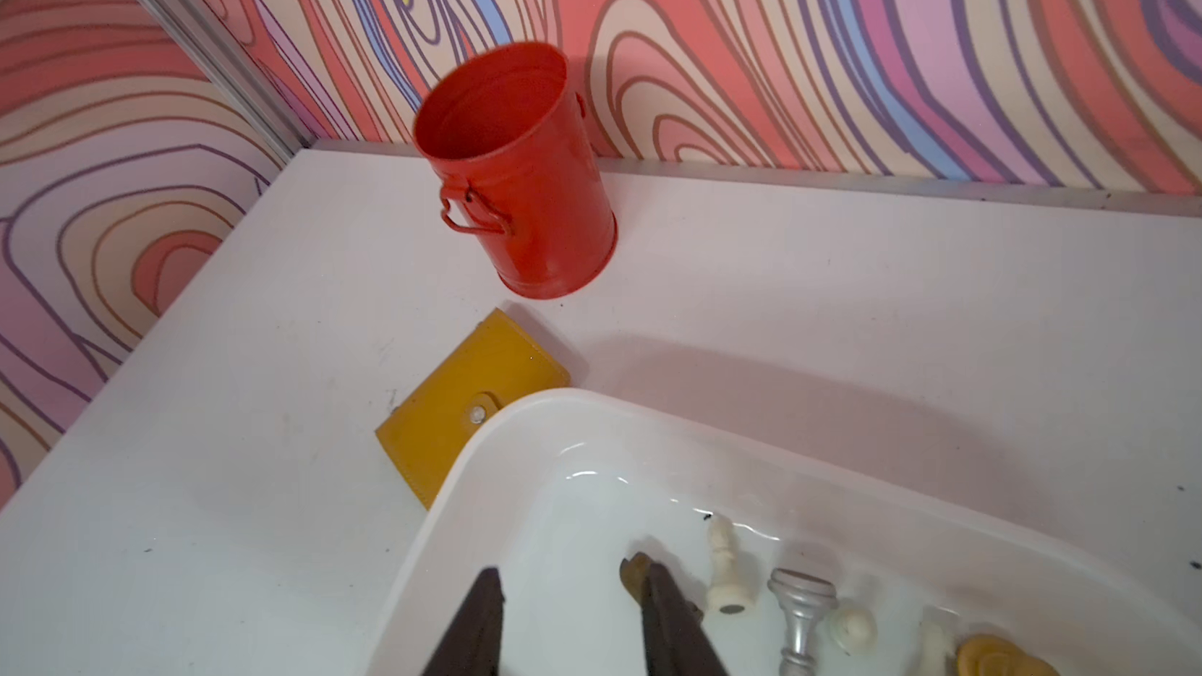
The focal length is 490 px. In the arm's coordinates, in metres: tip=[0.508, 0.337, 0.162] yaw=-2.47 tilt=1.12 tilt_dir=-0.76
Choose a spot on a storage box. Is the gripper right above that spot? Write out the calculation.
Storage box: pixel (445, 503)
Spot straight below the gripper: (673, 651)
Gap right in the picture ≈ -0.090 m
Gap up in the picture ≈ 0.050 m
Picture right, in the arm's axes = (cos(yaw), sin(yaw)) = (cos(-2.47), sin(-2.47)) = (-0.783, -0.622)
Picture up, in the arm's axes = (-sin(yaw), cos(yaw)) = (0.622, -0.783)
Move = gap right × picture right + gap up × picture up = -0.090 × (-0.783, -0.622) + 0.050 × (0.622, -0.783) = (0.102, 0.017) m
New position = tip + move = (0.508, 0.337) + (0.102, 0.017) = (0.610, 0.354) m
Length of the move = √(0.102² + 0.017²) = 0.103 m
Lined up (within 0.02 m)? 0.103 ≥ 0.02, so no
